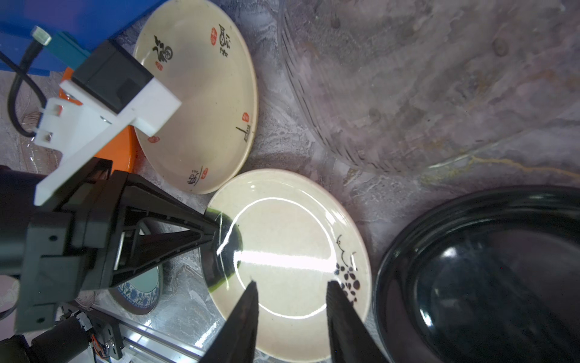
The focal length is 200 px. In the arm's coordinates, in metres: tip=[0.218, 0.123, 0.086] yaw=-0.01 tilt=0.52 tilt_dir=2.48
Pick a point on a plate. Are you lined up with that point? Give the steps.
Plate: at (288, 242)
Spot straight below the gripper: (327, 231)
Gap right in the image ≈ -0.034 m
Gap up in the image ≈ -0.016 m
Image right, in the arm's axes = (cos(yaw), sin(yaw)) = (cos(-0.01), sin(-0.01)) = (1.000, -0.010)
Image up, in the arm's axes = (-sin(yaw), cos(yaw)) = (0.010, 1.000)
Move = gap right × image right + gap up × image up = -0.034 × (1.000, -0.010) + (-0.016) × (0.010, 1.000) = (-0.034, -0.016) m
New position = tip + move = (0.218, 0.123) + (-0.034, -0.016) = (0.184, 0.107) m
Length of the move = √((-0.034)² + (-0.016)²) = 0.038 m
Lined up (within 0.02 m)? 0.038 ≥ 0.02, so no
